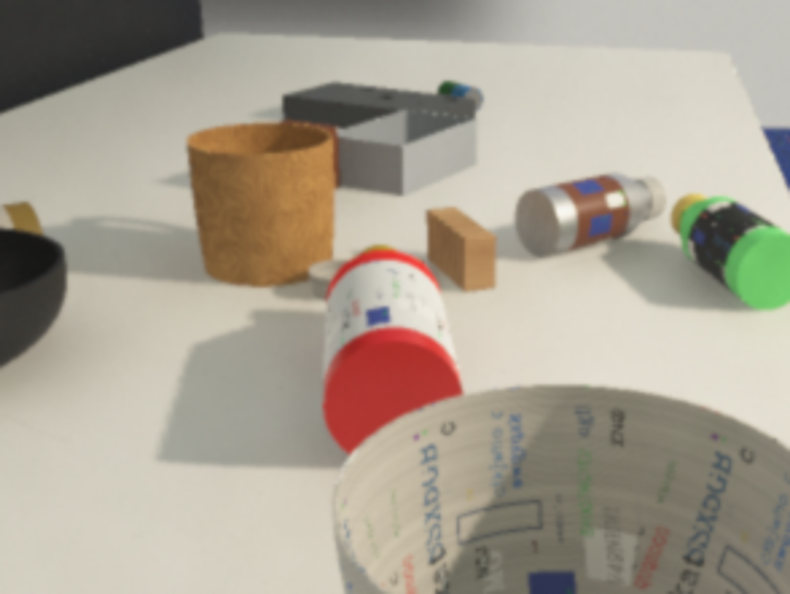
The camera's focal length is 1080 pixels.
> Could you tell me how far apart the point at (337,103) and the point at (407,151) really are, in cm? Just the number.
24.6
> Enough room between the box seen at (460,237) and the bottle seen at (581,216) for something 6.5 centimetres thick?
No.
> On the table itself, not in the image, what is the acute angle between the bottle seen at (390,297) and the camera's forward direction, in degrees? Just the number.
2
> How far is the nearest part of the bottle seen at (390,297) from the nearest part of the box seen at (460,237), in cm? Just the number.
5.2
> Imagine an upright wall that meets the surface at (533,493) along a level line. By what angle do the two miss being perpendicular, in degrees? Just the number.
79
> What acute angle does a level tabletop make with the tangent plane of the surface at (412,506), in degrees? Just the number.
80
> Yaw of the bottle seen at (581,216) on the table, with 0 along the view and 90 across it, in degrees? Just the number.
56
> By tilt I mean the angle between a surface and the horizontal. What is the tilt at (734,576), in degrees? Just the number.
77
